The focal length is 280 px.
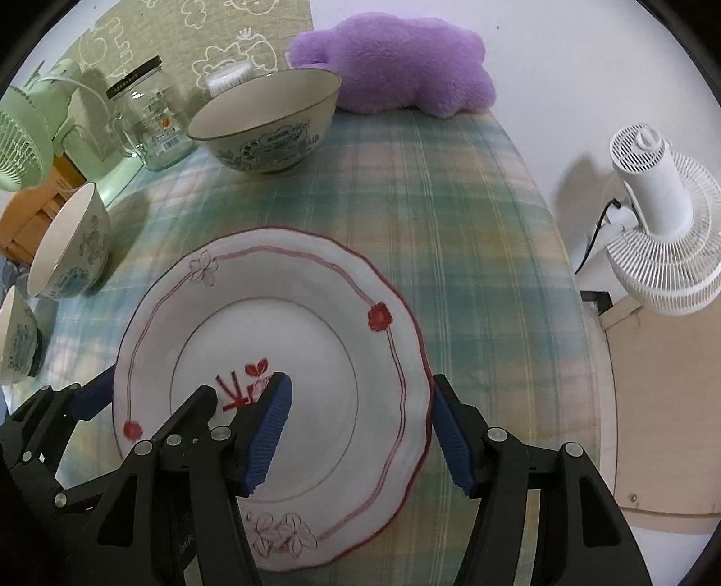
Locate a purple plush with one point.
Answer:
(397,62)

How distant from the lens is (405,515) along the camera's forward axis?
0.366ft

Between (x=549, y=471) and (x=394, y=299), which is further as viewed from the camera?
(x=394, y=299)

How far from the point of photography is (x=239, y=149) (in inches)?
5.93

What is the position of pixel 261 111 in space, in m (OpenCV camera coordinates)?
(-0.088, -0.178, 0.195)

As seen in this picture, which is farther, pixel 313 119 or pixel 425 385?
pixel 313 119

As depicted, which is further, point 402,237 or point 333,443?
point 402,237

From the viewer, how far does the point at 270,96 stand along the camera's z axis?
0.189 m

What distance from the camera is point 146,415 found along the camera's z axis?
116 mm

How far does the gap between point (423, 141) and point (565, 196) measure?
0.432 metres

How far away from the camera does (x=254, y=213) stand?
0.195 metres

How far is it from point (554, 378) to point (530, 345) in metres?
0.026

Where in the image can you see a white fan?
(658,225)

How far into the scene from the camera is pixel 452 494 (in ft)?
0.373

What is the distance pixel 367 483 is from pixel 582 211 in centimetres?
67.6

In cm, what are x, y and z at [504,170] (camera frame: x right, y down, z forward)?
(13.0, -12.2, 20.0)

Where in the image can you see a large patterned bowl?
(270,121)

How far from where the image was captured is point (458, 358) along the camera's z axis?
0.143m

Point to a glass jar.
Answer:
(152, 121)

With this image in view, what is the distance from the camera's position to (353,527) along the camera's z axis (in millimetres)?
89

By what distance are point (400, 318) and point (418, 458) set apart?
60 mm
